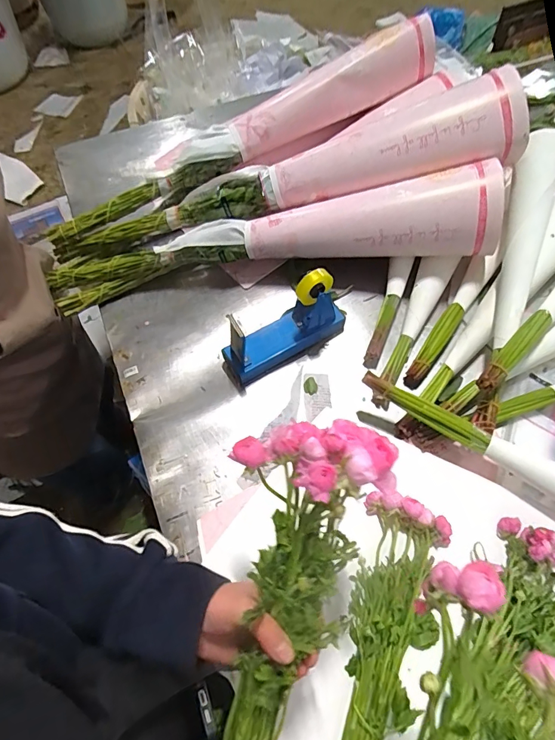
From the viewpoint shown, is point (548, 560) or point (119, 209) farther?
point (119, 209)

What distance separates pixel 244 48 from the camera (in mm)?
1593

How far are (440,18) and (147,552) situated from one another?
2.199 meters

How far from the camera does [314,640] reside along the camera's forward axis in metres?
0.316

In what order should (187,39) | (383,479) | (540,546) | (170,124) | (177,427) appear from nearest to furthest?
(383,479)
(540,546)
(177,427)
(170,124)
(187,39)

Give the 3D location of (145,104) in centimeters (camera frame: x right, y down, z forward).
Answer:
(-44.9, -90.5, 143.0)

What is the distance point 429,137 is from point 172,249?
453 millimetres

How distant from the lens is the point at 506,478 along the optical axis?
57.3cm

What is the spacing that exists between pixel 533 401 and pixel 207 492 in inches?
19.37

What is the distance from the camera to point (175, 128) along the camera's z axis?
1.008 metres

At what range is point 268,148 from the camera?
31.06 inches

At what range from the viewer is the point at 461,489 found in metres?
0.565

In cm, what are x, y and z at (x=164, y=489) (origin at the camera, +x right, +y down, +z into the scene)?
(-16.4, 17.3, 60.3)

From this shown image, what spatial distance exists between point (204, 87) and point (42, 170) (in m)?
1.183

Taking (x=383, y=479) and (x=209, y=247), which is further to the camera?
(x=209, y=247)

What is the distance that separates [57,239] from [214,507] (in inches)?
22.26

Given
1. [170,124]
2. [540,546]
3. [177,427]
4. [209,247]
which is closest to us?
[540,546]

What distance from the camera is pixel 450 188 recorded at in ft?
2.108

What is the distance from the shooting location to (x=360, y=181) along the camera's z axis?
69.6 centimetres

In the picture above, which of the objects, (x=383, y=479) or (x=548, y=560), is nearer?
(x=383, y=479)

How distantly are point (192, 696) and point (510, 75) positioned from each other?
36.81 inches

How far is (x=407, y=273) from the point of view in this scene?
73.1 centimetres

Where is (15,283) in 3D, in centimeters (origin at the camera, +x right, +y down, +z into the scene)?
(-40.1, -13.2, 64.3)
